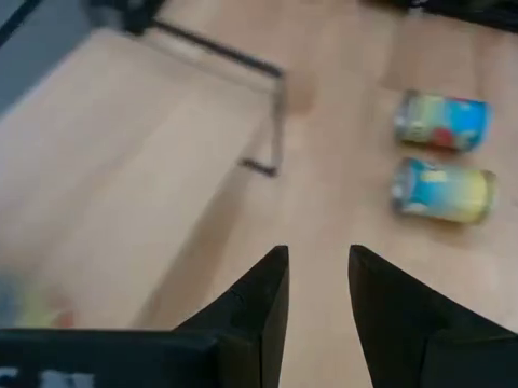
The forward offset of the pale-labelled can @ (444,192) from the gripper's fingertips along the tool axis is 27.2 cm.
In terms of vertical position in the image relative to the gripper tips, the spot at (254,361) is further down.
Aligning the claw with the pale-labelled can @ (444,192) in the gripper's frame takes 16.7 cm right and 7.2 cm down.
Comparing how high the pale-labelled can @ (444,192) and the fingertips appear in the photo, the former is higher.
